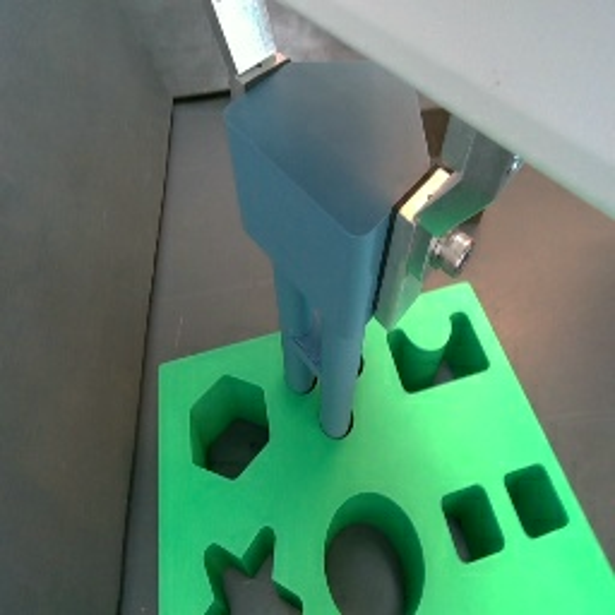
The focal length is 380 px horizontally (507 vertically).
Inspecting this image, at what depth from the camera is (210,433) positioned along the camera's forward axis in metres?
0.271

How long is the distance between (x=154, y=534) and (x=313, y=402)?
0.128 metres

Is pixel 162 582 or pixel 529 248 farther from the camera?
pixel 529 248

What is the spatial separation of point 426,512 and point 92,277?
275 millimetres

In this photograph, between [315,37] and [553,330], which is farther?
[315,37]

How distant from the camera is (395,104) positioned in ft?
0.444

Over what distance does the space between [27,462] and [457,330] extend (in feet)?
0.956

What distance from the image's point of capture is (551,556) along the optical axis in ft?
0.644

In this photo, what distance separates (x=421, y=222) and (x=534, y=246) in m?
0.325

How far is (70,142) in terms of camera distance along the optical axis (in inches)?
13.09

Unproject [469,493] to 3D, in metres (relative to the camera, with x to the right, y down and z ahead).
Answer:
(0.100, 0.081, 0.221)

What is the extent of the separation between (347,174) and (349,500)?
150 millimetres

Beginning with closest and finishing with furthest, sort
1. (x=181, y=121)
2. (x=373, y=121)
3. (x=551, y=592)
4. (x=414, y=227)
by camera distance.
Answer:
(x=414, y=227) < (x=373, y=121) < (x=551, y=592) < (x=181, y=121)

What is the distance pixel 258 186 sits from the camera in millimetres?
134

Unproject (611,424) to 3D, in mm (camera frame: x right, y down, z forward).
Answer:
(234, 64, 280)

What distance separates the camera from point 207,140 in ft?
1.496

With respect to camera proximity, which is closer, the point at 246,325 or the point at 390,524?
the point at 390,524

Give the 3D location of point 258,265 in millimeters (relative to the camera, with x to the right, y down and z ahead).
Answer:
(-40, -32, 362)

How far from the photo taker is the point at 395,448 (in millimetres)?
225

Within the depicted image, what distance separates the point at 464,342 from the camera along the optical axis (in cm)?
27.6

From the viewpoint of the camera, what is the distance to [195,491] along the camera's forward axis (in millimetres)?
217

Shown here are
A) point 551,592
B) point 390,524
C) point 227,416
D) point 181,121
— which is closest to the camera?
point 551,592

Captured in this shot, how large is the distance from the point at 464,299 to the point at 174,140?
14.32 inches
